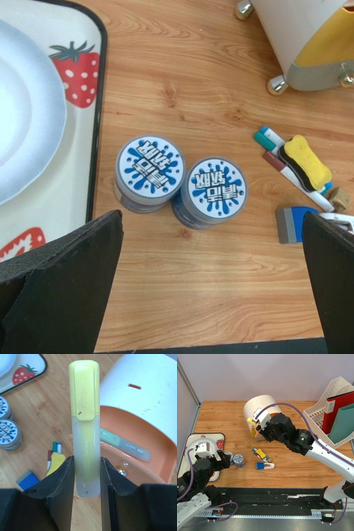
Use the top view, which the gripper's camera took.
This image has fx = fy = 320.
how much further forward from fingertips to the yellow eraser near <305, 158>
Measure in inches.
7.7
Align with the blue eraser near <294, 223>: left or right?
right
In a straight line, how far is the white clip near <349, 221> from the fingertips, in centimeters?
30.5
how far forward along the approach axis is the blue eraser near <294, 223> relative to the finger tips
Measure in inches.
4.8
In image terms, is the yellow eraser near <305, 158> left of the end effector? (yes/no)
no
